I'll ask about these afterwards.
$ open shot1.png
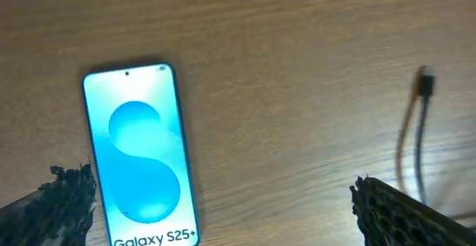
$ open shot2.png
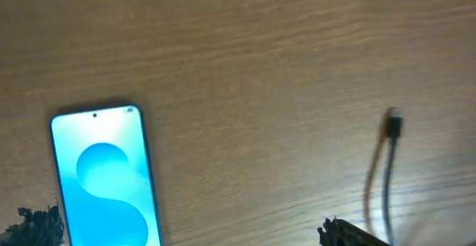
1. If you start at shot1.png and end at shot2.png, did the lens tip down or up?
Up.
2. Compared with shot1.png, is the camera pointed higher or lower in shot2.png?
Higher.
